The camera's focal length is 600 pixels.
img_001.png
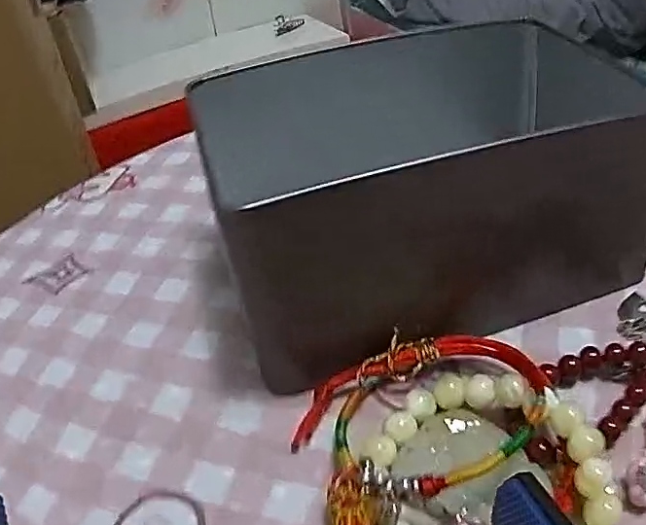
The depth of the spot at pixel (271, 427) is one hundred sixty-nine millimetres.
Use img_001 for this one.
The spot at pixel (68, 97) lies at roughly one thousand eleven millimetres from the camera.
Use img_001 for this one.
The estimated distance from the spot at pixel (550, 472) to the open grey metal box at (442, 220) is seventy millimetres.
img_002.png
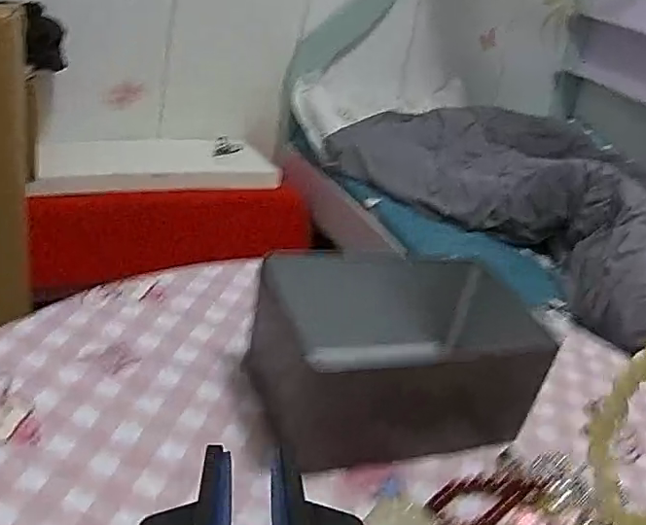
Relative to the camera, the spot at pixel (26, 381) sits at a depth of two hundred eighty-five millimetres.
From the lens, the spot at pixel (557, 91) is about two thousand two hundred fifty-seven millimetres away.
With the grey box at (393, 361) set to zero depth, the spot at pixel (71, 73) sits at one thousand two hundred sixty-two millimetres.
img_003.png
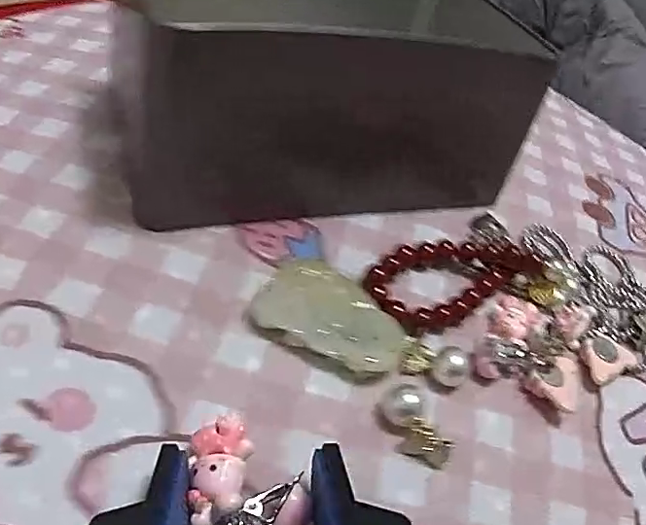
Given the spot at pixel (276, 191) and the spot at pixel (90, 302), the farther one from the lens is the spot at pixel (276, 191).
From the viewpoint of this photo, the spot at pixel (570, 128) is three hundred eighteen millimetres away.
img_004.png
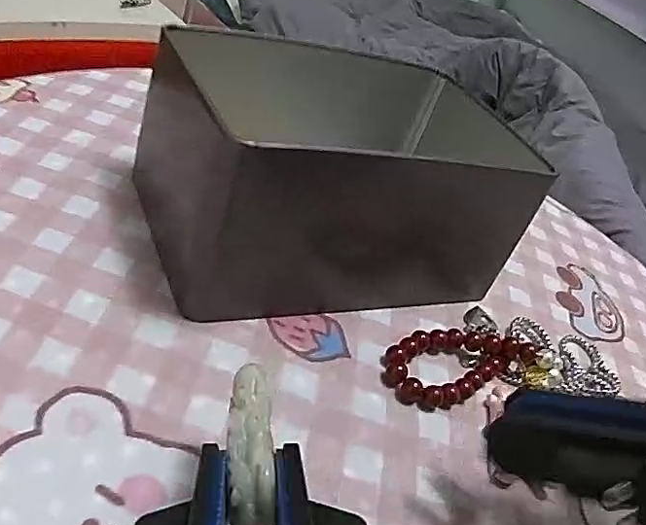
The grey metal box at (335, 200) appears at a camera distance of one hundred eighty-two millimetres.
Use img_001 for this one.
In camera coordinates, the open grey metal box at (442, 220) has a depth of one hundred fifty-four millimetres.
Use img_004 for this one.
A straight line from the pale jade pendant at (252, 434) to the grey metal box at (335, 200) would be eighty-two millimetres long.
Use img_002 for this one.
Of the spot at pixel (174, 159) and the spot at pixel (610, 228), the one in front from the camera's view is the spot at pixel (610, 228).
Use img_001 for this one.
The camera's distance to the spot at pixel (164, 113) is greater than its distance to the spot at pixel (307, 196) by one thousand one hundred seventy-seven millimetres.
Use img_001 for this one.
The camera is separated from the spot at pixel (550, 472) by one hundred thirty-eight millimetres.
